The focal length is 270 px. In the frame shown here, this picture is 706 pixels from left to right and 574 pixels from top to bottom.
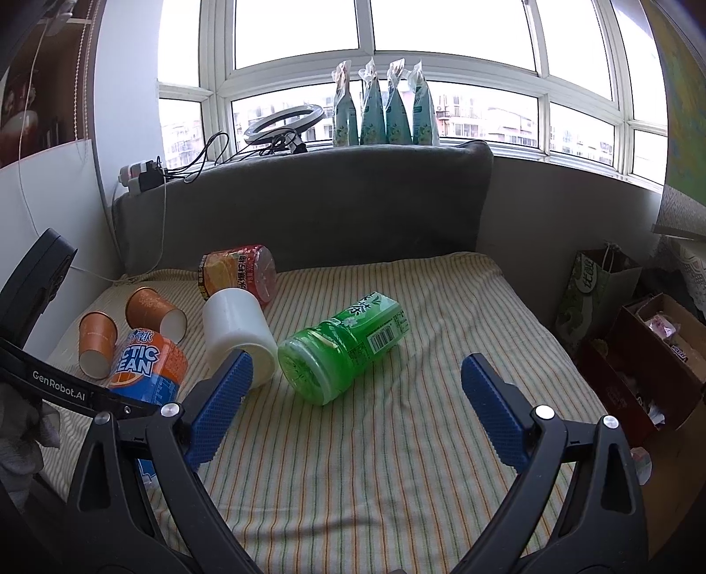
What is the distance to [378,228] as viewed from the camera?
462 mm

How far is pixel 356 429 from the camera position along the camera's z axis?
192 mm

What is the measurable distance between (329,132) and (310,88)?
240 mm

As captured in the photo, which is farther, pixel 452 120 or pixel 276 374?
pixel 452 120

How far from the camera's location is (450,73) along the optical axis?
870mm

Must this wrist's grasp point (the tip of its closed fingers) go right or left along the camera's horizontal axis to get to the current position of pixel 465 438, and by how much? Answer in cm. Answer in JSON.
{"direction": "right", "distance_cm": 8.6}

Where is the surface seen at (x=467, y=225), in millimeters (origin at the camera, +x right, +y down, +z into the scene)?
(204, -97, 458)

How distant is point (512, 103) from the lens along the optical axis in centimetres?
93.4

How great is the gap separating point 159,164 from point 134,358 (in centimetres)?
50.5

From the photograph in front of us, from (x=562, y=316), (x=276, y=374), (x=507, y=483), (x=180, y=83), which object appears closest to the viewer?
(x=507, y=483)

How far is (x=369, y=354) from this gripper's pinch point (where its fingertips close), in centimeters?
10.0

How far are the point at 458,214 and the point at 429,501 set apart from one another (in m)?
0.432

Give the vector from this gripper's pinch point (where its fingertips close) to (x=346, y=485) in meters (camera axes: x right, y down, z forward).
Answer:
(-0.007, 0.108, 0.021)

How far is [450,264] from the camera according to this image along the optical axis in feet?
1.331

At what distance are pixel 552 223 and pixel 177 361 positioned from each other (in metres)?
0.641

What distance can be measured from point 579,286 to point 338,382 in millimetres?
593

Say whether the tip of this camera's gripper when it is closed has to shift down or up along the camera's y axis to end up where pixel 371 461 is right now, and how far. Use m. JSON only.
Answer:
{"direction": "down", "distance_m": 0.097}

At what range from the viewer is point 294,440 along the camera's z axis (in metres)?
0.187

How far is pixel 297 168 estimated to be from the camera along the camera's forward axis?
421 millimetres

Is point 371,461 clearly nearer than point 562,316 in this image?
Yes

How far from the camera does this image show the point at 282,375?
254 mm

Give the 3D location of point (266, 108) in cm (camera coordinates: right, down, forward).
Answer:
(-40.3, -78.3, 102.4)

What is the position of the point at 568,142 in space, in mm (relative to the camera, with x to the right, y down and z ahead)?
(1128, -722, 964)

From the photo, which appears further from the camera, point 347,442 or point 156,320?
point 156,320

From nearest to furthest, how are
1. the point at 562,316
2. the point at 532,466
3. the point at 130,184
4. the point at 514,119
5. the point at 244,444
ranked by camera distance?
the point at 532,466
the point at 244,444
the point at 130,184
the point at 562,316
the point at 514,119

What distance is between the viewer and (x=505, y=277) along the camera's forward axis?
0.514 m

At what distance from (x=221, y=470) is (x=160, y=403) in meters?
0.072
